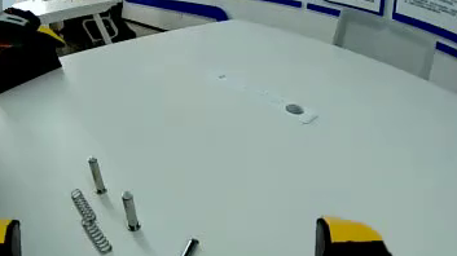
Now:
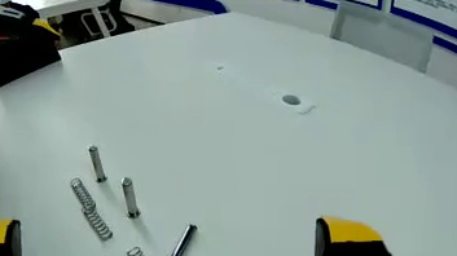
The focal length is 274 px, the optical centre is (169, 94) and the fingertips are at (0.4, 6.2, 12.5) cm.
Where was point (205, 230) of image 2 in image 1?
[206, 244]
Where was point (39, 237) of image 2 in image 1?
[40, 241]
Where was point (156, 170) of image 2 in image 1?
[156, 179]
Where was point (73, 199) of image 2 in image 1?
[73, 211]
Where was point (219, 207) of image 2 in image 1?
[221, 219]
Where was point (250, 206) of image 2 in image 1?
[252, 217]
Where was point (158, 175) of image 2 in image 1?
[159, 185]
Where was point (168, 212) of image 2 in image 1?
[169, 225]
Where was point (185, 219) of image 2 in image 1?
[187, 233]
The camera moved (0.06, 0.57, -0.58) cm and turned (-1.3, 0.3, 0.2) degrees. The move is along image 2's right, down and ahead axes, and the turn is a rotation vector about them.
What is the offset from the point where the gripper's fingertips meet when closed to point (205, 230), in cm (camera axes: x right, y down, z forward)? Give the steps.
In image 1: (206, 244)
Lens distortion: too large to triangulate
Depth by eye ≈ 28.0 cm
Right of the camera ≈ 4.1 cm
Down from the camera ≈ 15.4 cm
Offset = (right, down, depth) - fingertips = (4.1, 15.4, 28.0) - (0.4, 6.2, 12.5) = (3.7, 9.2, 15.5) cm
Would the fingertips close on that exact spot? no
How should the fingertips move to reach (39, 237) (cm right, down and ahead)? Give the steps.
In image 1: (40, 241)
Lens distortion: too large to triangulate
Depth by eye ≈ 26.7 cm
Right of the camera ≈ -15.5 cm
Down from the camera ≈ 17.0 cm
Offset = (right, down, depth) - fingertips = (-15.5, 17.0, 26.7) - (0.4, 6.2, 12.5) = (-15.9, 10.8, 14.2) cm
Would the fingertips close on that exact spot? no
